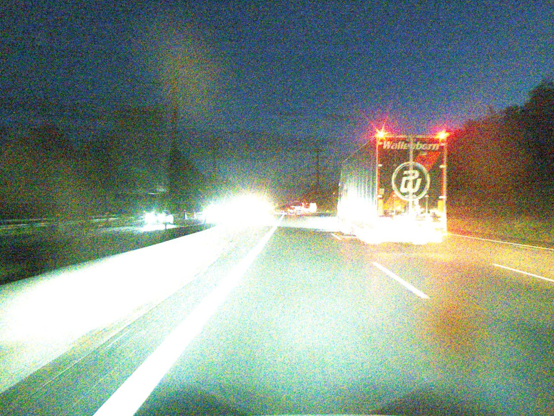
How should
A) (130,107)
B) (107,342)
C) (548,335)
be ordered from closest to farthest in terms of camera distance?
1. (107,342)
2. (548,335)
3. (130,107)

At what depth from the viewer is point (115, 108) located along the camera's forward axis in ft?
45.2

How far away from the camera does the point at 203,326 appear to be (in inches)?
291

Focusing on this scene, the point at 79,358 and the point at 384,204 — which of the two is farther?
the point at 384,204

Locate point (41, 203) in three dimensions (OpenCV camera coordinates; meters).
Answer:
(-23.69, -0.38, 58.37)

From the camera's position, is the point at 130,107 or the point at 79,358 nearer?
the point at 79,358

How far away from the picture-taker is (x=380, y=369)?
5.45m

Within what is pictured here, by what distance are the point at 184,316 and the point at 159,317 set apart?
1.17ft

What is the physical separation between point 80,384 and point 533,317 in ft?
20.7

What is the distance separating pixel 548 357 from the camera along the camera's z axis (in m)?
5.88

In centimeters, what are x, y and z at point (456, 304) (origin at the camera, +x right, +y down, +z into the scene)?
(295, 152, 921)

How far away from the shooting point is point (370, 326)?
292 inches

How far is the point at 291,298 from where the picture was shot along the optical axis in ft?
32.2

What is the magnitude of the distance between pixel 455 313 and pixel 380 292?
7.45ft

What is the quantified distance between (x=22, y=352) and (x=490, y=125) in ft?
218

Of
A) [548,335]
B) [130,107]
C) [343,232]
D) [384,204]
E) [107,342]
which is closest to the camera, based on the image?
[107,342]

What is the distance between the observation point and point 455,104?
61.6 ft

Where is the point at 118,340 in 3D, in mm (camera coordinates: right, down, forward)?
(-1791, 1429, 6538)

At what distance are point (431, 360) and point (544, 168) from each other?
4158 cm

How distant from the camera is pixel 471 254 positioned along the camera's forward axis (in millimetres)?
19418

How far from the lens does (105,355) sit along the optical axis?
5.94 metres

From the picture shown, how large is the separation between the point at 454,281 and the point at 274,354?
7.30 meters
